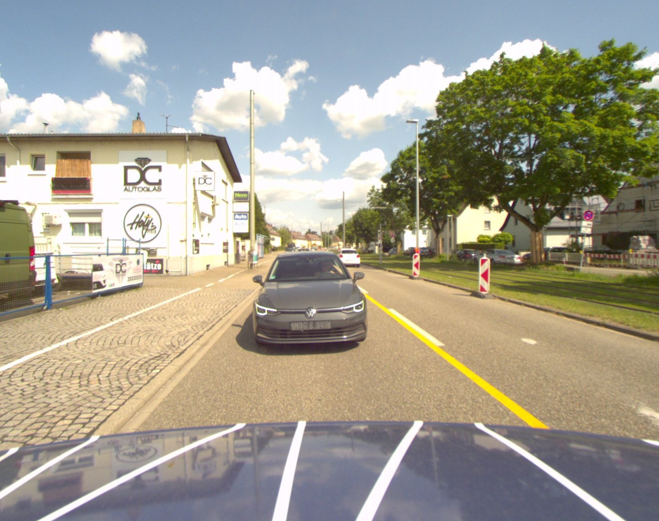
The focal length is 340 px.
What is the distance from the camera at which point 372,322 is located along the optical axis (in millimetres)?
7475

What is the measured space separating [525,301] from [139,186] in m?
17.4

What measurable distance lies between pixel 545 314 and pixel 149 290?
12.3 m

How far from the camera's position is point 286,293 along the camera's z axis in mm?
5600

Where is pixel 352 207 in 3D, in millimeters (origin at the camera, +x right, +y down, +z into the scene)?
(3245, -8092, 52945)

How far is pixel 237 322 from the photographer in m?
7.73

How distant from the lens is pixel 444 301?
1049 centimetres

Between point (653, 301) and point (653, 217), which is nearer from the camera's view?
point (653, 301)

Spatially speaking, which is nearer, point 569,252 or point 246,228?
point 246,228

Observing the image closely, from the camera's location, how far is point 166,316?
7.94 metres

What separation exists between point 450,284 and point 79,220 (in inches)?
729

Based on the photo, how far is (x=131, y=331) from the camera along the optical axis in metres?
6.51

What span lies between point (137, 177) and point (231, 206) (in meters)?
10.3

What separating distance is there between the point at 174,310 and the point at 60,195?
13489mm

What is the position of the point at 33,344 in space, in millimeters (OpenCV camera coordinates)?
(-4963, 1405, 5420)

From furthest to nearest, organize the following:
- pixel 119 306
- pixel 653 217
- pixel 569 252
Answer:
pixel 569 252
pixel 653 217
pixel 119 306

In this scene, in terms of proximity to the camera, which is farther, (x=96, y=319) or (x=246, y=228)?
(x=246, y=228)

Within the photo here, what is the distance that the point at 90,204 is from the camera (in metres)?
16.8

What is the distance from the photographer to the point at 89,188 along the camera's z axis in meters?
16.5

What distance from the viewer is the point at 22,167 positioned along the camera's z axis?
16.5m

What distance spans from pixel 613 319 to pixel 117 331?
34.1ft

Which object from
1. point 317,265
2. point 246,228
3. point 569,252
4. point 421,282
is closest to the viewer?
point 317,265

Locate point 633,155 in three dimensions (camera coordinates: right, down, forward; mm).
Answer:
(15554, -5450, 19010)
